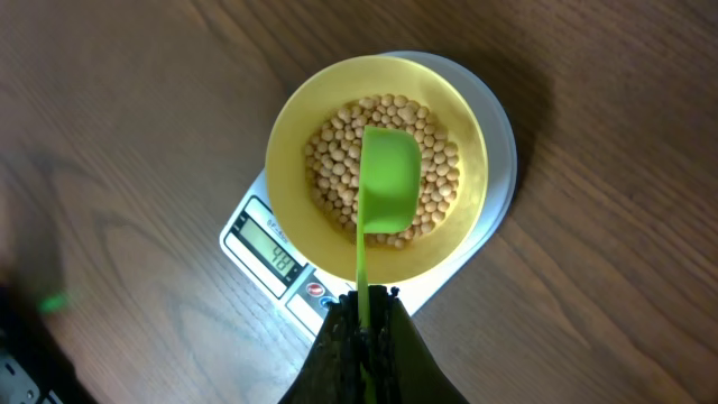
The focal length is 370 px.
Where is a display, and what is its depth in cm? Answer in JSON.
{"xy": [273, 253], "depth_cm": 28.6}
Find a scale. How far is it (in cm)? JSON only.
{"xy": [295, 284], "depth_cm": 28.1}
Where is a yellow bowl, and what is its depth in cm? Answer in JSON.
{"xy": [365, 76], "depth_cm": 20.1}
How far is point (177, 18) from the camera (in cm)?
31.2
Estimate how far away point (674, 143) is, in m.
0.220
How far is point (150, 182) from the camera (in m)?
0.336
